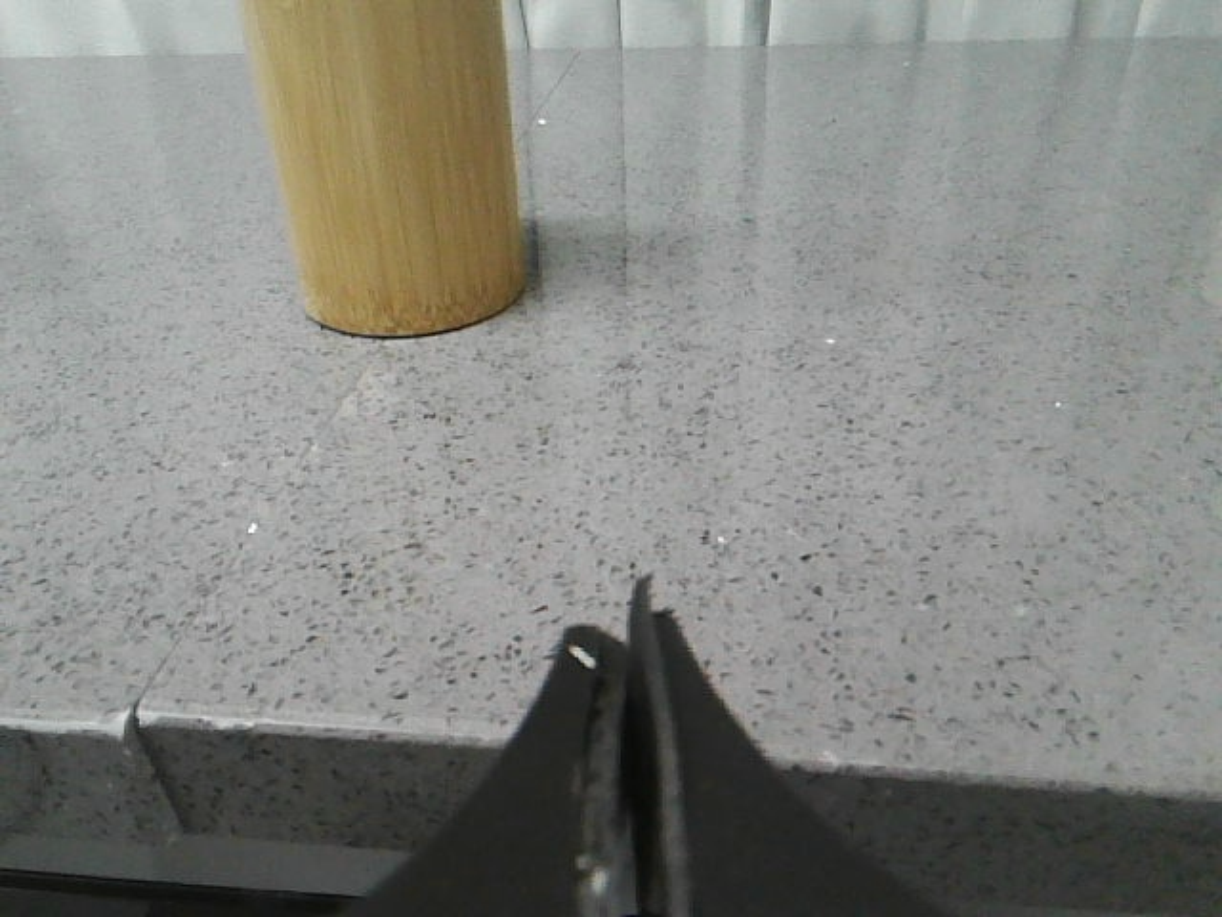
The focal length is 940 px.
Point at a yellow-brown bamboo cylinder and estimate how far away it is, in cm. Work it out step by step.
Position in the image: (384, 94)
Opposite edges: (279, 172), (513, 151)
Apparent size = sqrt((513 - 279)**2 + (172 - 151)**2) = 235 px
Physical size ~ 7.5 cm
Distance from the camera = focal length * physical size / apparent size = 940 * 7.5 / 235 = 30.0 cm
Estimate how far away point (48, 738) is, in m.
0.18
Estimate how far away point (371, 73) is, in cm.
27.2
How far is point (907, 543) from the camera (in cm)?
21.9
